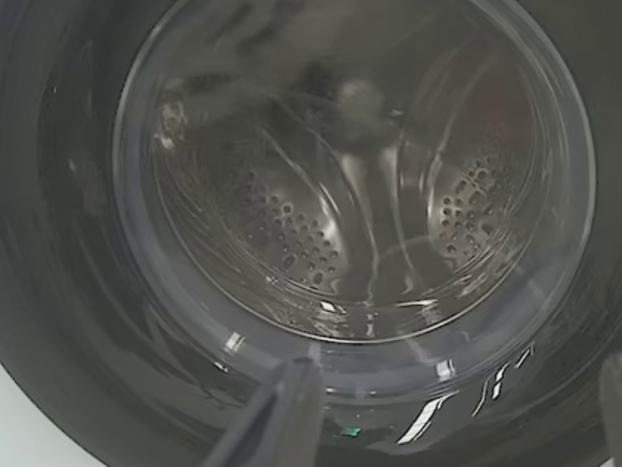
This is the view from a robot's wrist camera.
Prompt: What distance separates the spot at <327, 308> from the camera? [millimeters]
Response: ~531mm

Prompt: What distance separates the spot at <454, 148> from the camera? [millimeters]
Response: ~472mm

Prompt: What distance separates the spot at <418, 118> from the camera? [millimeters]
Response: ~467mm

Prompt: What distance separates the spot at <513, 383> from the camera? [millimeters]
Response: ~474mm

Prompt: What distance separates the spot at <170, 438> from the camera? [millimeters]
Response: ~493mm

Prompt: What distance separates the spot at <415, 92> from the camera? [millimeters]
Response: ~458mm

